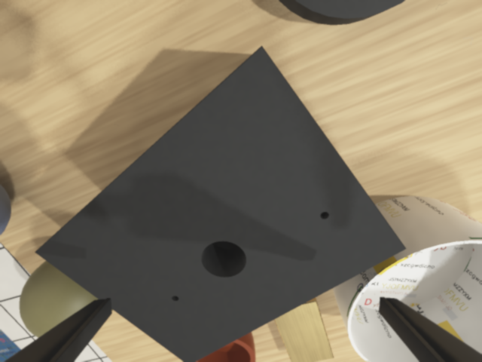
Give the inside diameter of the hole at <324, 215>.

about 0.4 centimetres

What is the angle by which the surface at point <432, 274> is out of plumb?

about 90 degrees

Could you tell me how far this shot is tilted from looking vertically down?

about 23 degrees

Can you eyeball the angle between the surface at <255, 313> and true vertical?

about 90 degrees

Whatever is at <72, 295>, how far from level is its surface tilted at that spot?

about 50 degrees

